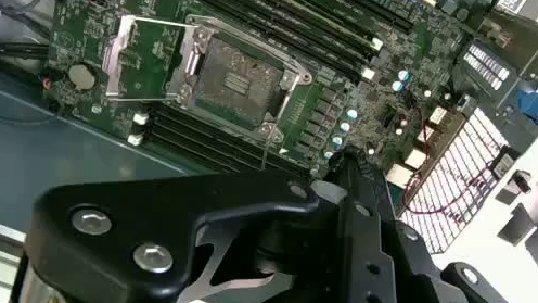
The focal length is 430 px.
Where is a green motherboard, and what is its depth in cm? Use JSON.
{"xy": [223, 60], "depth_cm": 33.0}
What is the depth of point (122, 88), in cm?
34.7
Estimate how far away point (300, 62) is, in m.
0.330
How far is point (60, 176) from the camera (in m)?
0.304
